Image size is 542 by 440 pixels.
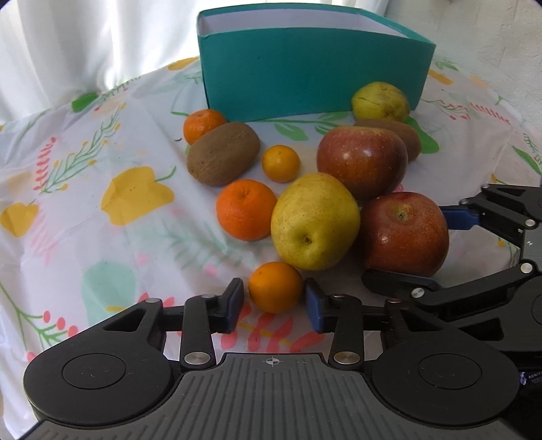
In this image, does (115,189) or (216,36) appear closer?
(216,36)

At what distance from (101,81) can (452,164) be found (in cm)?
56.2

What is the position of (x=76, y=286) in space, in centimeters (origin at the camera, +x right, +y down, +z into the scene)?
(-16.4, 5.3, 16.1)

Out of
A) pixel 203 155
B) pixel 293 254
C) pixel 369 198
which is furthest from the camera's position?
pixel 203 155

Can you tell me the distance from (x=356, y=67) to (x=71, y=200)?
0.34 m

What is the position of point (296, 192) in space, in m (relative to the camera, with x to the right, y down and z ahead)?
(0.014, -0.017, 0.142)

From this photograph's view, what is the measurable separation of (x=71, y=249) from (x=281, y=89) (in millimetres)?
262

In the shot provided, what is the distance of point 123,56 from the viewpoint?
1.026 feet

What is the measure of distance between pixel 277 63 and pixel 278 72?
1.1cm

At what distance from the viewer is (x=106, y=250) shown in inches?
7.02

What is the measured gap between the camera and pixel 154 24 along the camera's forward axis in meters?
0.30

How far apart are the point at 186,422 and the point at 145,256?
0.16 metres

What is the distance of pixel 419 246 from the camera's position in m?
0.13

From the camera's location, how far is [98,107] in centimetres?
31.9

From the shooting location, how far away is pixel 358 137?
6.02 inches

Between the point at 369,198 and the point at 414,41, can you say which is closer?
the point at 369,198

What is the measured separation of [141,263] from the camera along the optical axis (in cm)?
17.1

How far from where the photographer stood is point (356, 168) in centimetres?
15.7

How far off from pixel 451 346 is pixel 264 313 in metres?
0.12

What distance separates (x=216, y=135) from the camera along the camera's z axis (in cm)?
19.8

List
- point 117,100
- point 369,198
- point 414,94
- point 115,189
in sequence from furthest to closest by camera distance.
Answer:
1. point 117,100
2. point 414,94
3. point 115,189
4. point 369,198

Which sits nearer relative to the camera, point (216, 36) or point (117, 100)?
point (216, 36)

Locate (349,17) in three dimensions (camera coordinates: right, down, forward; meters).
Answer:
(0.140, -0.368, 0.324)
